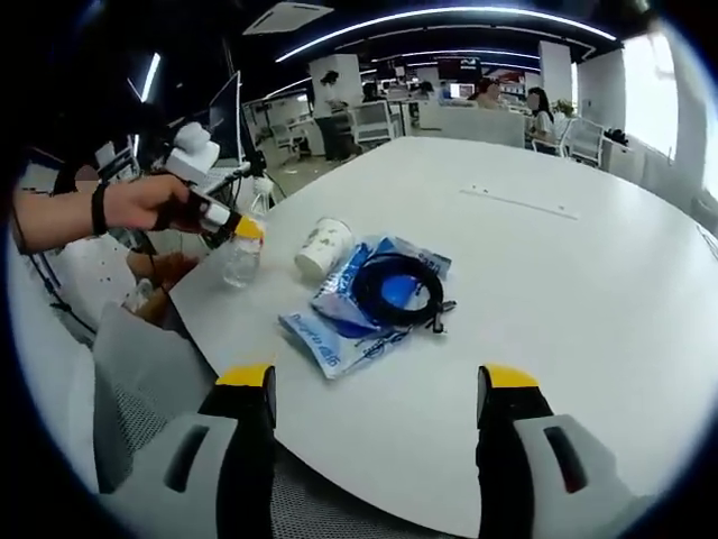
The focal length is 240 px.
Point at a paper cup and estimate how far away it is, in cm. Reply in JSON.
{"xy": [330, 241], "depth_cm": 33.6}
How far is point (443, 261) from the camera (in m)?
0.307
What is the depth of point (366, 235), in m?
0.427
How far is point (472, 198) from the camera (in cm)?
48.2
